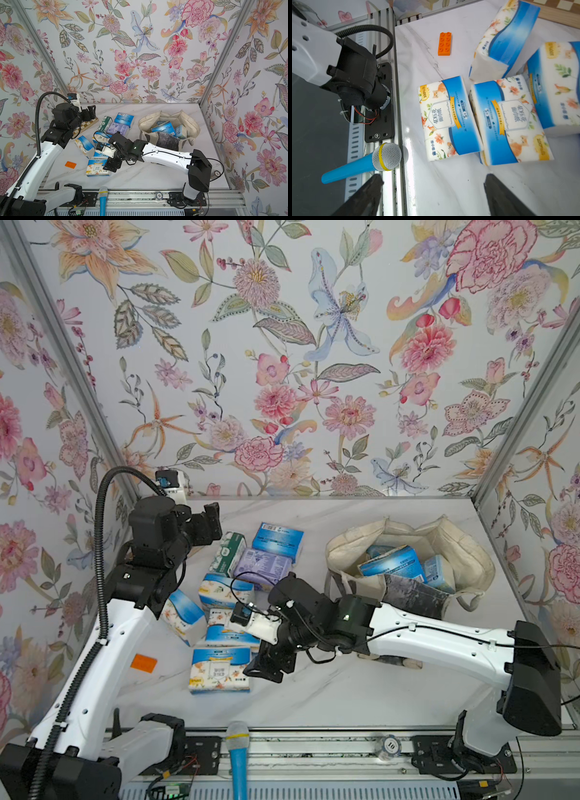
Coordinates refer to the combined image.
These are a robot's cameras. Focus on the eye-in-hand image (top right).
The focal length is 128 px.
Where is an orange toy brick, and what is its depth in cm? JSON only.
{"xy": [444, 44], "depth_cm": 34.1}
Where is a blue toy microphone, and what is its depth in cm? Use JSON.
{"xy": [364, 164], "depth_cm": 25.3}
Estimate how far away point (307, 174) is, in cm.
30.2
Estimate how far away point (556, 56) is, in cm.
19.6
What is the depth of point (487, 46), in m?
0.22
